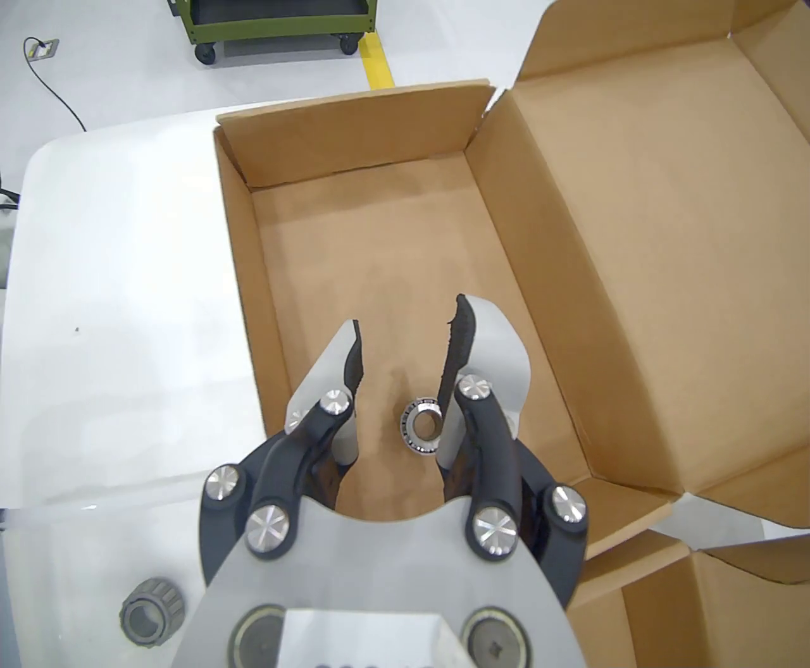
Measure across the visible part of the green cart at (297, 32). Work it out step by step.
Real size: about 60.9 cm
Endpoints: (186, 32), (366, 32)
Apparent size = 366 - 186 = 180 px
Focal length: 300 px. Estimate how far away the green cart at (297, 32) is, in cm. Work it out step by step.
Distance from the camera = focal length * real size / apparent size = 300 * 60.9 / 180 = 101.5 cm
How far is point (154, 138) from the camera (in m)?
0.263
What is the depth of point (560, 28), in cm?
19.3
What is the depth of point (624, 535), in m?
0.150
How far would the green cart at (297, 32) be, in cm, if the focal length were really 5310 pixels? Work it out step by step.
Distance from the camera = focal length * real size / apparent size = 5310 * 60.9 / 180 = 1796.5 cm
